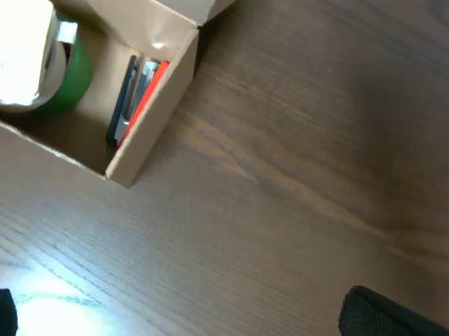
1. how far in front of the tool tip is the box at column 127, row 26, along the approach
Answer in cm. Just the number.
27.7
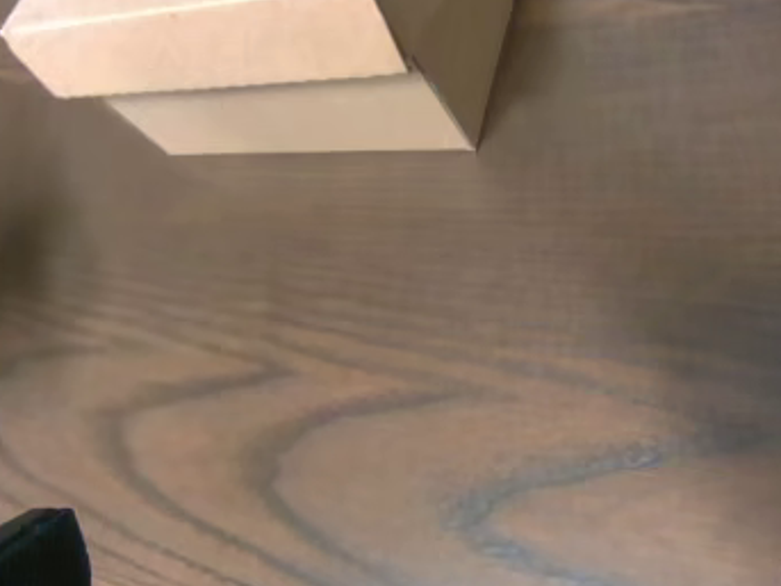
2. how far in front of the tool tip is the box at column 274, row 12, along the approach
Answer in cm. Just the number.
21.6
